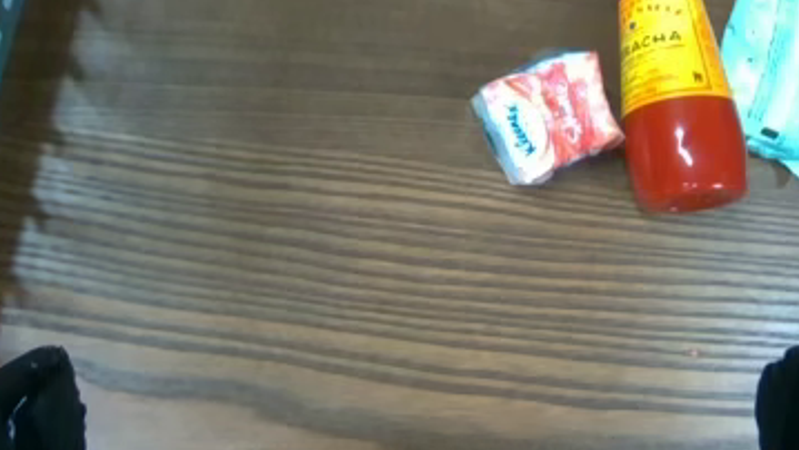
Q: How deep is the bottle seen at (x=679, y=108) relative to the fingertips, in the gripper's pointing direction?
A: 26.2 cm
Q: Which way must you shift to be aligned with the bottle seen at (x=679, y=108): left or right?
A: right
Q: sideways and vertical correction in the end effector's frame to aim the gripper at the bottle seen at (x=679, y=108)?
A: 12.6 cm right / 7.9 cm down
